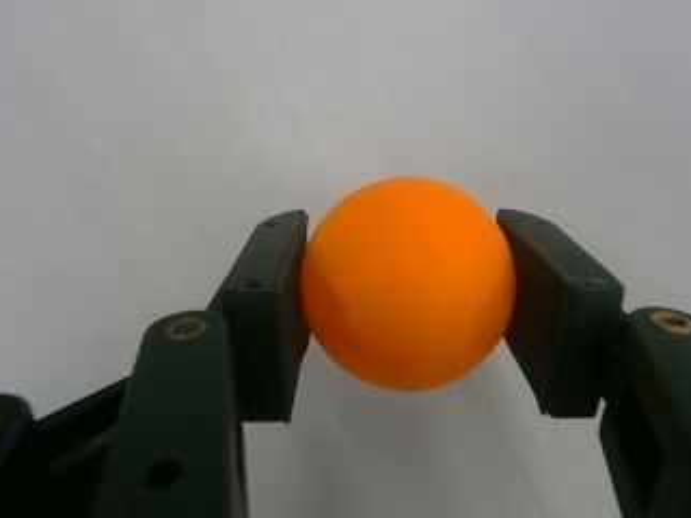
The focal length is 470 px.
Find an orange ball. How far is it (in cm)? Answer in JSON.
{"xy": [409, 275], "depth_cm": 8.5}
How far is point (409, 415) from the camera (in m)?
0.142
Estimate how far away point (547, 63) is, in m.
0.151
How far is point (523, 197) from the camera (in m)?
0.146
